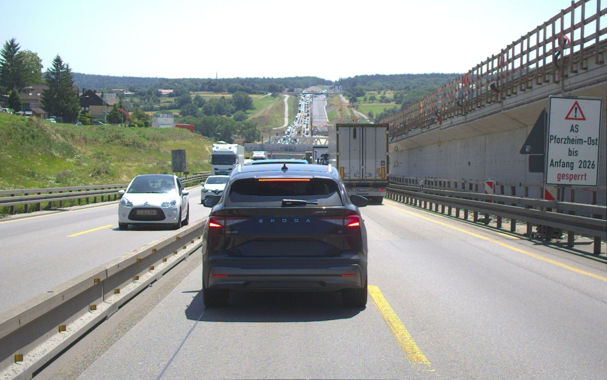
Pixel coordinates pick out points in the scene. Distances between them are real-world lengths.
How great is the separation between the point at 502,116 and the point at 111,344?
126 ft

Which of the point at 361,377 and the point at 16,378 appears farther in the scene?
the point at 361,377

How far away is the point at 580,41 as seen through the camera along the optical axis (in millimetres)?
31522

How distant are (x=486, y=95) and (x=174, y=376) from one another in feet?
138

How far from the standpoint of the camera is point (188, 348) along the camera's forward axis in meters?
9.36

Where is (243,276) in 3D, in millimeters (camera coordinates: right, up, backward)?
(-589, -910, -10981)

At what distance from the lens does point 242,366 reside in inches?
334

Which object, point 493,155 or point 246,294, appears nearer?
point 246,294

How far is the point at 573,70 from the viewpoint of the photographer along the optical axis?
32.7m

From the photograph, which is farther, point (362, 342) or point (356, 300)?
point (356, 300)

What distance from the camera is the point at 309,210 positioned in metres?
11.0

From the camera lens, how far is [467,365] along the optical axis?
8.72m

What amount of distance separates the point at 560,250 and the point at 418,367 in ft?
44.4

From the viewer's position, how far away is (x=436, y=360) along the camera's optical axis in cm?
888

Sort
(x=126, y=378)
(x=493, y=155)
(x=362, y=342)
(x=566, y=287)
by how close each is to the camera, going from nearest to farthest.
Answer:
(x=126, y=378) < (x=362, y=342) < (x=566, y=287) < (x=493, y=155)

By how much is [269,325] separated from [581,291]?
5.10 meters

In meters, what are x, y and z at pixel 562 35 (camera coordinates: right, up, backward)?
(8.11, 4.64, -33.66)

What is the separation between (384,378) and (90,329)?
123 inches

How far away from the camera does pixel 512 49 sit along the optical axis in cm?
4268

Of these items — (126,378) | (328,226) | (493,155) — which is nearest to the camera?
(126,378)

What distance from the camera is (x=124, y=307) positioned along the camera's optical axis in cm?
1181

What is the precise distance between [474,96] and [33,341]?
46228mm

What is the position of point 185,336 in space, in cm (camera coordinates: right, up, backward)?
(-108, -138, -1006)
